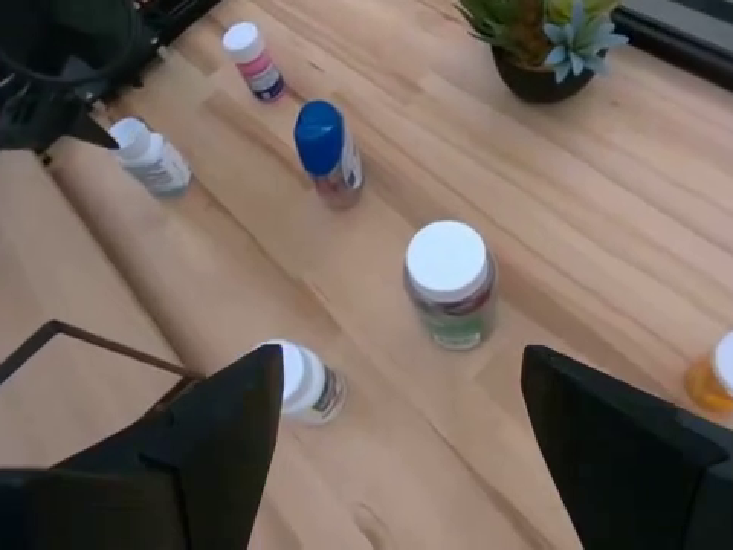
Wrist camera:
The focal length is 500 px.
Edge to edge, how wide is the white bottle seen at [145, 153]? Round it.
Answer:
About 0.05 meters, judging by the image.
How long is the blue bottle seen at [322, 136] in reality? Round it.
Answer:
My estimate is 0.10 meters.
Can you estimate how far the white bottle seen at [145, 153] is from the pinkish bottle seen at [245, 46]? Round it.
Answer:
approx 0.15 meters
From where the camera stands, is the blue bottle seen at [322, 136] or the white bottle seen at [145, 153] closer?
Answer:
The blue bottle is nearer.
